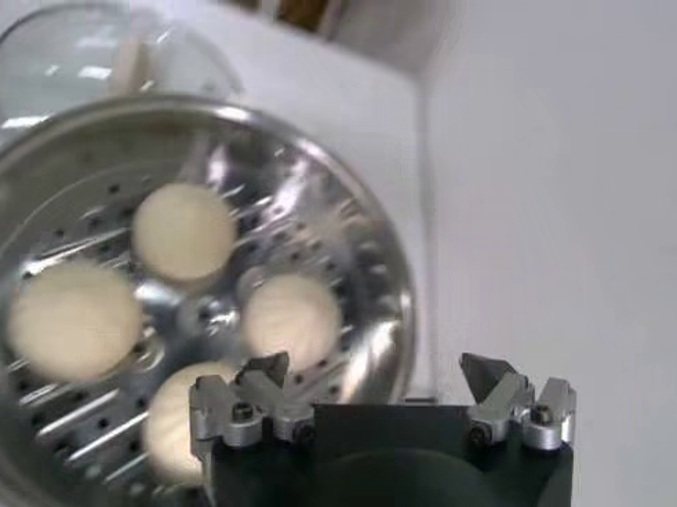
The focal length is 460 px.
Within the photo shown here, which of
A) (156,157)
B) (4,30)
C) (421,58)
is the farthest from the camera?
(421,58)

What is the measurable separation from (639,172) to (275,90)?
50.2 centimetres

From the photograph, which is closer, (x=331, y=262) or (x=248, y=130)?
(x=248, y=130)

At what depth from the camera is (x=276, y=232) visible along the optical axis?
405 mm

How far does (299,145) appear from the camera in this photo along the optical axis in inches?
14.84

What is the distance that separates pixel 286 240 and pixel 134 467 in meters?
0.20

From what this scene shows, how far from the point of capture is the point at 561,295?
419 mm

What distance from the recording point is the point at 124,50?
20.91 inches

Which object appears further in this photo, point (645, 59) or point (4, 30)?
point (4, 30)

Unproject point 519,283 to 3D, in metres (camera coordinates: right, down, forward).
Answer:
(0.192, 0.032, 0.478)

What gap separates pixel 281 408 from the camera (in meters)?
0.15

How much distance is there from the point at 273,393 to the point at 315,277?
0.789ft

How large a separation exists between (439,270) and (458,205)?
94mm

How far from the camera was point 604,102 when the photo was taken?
432 mm

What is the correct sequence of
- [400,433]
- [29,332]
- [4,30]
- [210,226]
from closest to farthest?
[400,433] < [29,332] < [210,226] < [4,30]

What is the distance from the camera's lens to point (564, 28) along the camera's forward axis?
0.52 meters

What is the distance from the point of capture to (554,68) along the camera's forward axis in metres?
0.51

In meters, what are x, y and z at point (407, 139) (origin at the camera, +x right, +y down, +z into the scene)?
(0.115, -0.188, 0.756)

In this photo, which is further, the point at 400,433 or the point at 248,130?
the point at 248,130

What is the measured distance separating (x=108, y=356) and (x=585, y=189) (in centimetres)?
42.2

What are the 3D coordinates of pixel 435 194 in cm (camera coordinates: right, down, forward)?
(15.1, -9.1, 70.8)

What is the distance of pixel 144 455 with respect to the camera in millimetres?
301

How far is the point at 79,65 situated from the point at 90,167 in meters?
0.31
